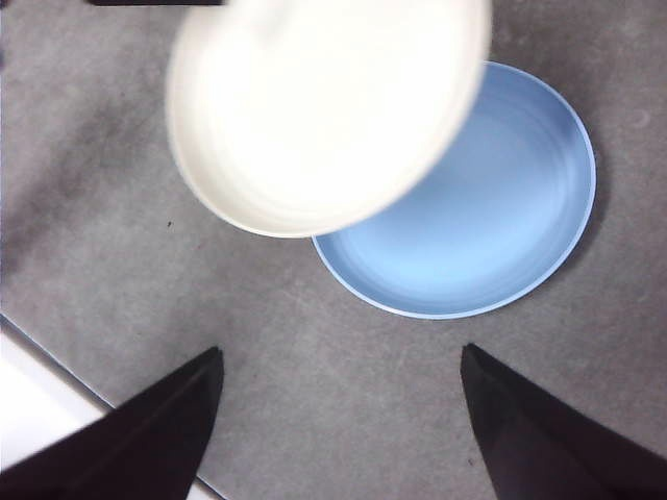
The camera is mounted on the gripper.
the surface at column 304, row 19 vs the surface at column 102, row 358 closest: the surface at column 304, row 19
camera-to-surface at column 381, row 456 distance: 30.8 cm
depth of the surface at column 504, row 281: 30.9 cm
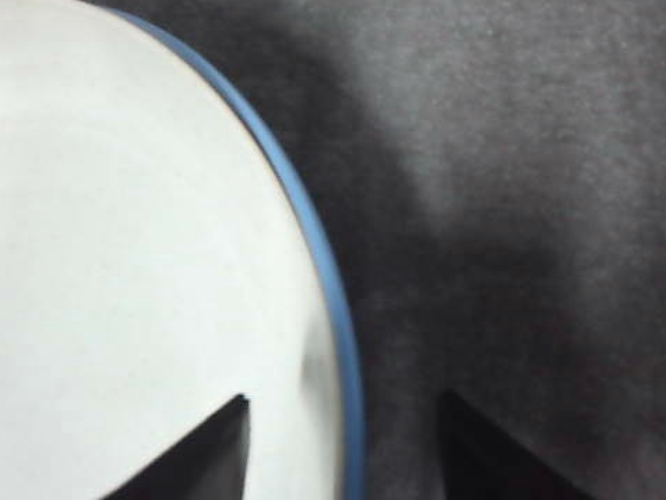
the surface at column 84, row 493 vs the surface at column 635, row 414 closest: the surface at column 635, row 414
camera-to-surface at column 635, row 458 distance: 11.4 cm
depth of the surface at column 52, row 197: 16.3 cm
